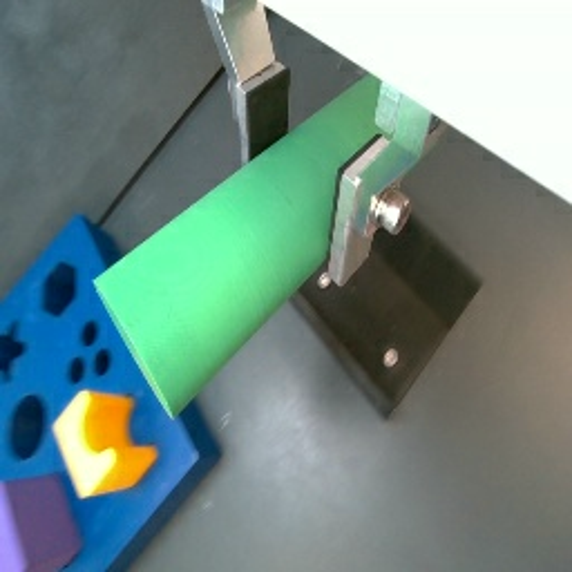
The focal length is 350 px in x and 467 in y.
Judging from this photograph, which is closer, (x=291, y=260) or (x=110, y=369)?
(x=291, y=260)

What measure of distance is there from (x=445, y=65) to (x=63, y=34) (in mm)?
409

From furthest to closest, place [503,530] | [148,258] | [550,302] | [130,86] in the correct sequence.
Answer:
[130,86], [550,302], [503,530], [148,258]

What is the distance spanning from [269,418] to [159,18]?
333 millimetres

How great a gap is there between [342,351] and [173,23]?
0.324 m

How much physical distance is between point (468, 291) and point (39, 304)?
0.387 meters

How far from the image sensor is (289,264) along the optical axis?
131mm

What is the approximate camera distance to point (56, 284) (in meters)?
0.357

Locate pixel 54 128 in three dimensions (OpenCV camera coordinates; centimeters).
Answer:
(-23.6, -12.6, 36.4)

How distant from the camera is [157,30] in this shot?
1.228 feet

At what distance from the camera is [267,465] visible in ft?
0.995

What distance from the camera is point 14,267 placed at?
0.381 meters

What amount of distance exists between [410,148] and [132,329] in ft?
0.306

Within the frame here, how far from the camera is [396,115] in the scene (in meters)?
0.108

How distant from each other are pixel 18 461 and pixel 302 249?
322mm

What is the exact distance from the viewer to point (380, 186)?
0.116 m

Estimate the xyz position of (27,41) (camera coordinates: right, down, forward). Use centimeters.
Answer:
(-24.7, -18.2, 34.1)

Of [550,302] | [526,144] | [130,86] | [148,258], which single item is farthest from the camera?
[130,86]

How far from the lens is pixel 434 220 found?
12.35 inches

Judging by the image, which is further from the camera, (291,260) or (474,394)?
(474,394)

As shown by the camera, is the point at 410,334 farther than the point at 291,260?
Yes

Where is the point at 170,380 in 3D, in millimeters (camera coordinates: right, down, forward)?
(-33, 21, 106)

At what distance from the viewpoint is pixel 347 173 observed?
0.378 feet
